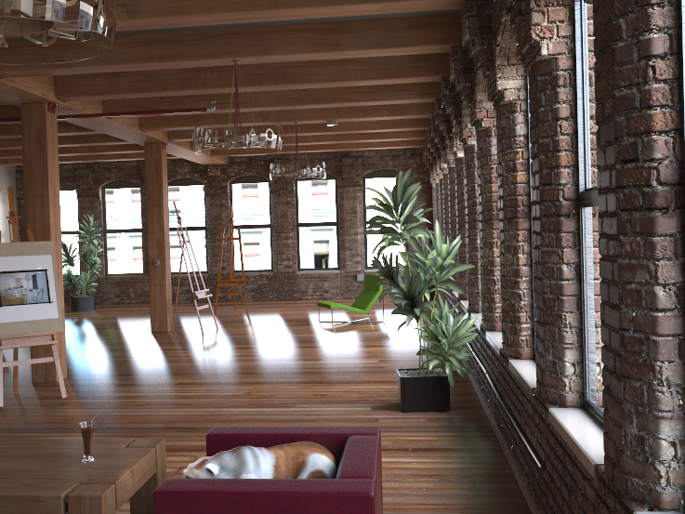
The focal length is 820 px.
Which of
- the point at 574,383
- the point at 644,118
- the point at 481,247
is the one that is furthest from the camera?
the point at 481,247

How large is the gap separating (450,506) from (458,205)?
5693 mm

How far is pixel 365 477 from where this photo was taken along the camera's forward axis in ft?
10.9

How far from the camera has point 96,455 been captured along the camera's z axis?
387 centimetres

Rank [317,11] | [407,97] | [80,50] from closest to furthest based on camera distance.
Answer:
[80,50], [317,11], [407,97]

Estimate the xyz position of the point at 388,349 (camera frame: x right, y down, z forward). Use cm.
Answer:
(60, 120, 1074)

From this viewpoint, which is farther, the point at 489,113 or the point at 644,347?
the point at 489,113

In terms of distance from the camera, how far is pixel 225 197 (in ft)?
59.3

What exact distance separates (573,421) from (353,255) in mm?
14152

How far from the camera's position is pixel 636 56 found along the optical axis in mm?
2617

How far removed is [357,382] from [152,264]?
586 cm

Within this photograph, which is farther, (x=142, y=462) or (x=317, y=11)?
(x=317, y=11)

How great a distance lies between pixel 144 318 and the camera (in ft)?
51.1

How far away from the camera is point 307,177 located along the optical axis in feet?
39.6

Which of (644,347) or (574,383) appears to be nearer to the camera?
(644,347)

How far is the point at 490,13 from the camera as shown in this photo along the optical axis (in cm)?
560

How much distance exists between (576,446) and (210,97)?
772 centimetres

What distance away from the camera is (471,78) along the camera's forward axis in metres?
7.06

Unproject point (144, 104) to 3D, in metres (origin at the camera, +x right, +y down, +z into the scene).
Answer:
(-2.49, -1.92, 10.22)

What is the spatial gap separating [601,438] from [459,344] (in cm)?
358

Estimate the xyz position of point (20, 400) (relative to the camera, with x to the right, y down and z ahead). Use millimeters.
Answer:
(-3184, 1419, 8008)

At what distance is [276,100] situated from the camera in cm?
1011

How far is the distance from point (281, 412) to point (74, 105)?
4.55 meters
